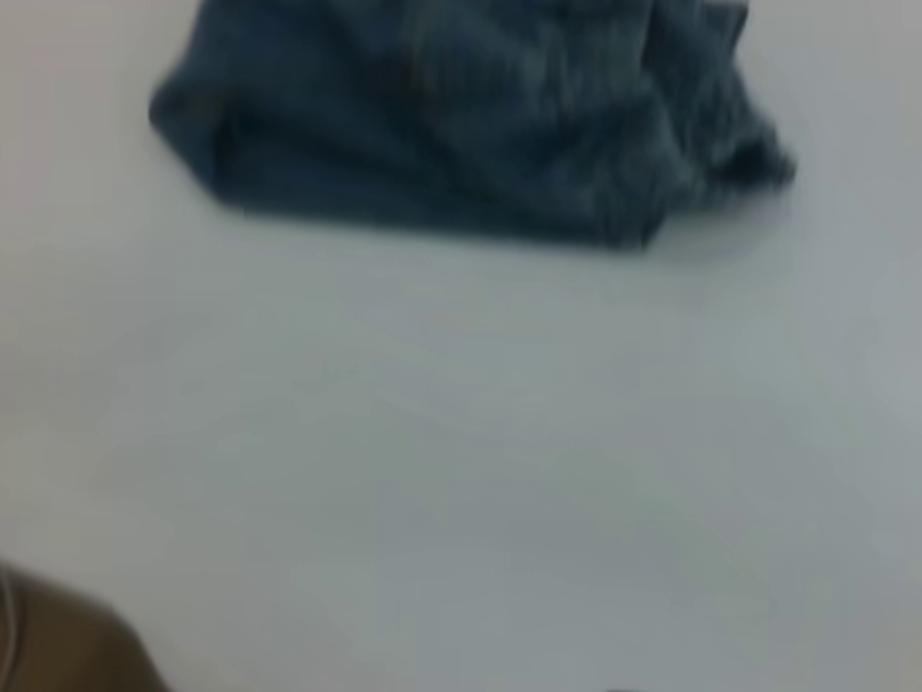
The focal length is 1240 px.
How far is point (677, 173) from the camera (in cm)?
52.2
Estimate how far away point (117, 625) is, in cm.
48.5
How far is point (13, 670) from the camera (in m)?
0.481
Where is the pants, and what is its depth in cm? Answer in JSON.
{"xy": [466, 89], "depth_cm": 53.8}
